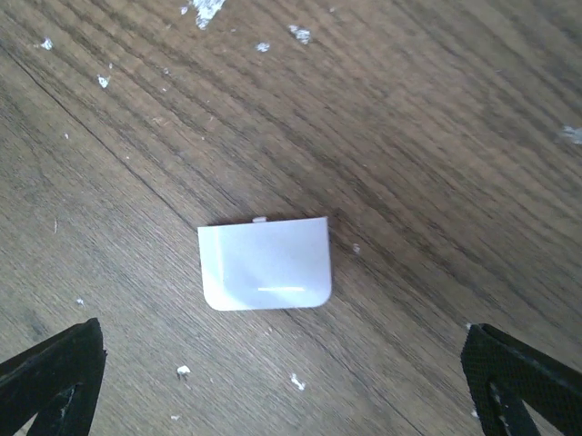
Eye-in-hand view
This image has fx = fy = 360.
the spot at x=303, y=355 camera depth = 0.15 m
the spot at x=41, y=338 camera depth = 0.17 m
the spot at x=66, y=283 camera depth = 0.17 m
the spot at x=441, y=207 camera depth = 0.14 m
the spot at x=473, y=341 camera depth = 0.08 m
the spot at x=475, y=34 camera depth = 0.14 m
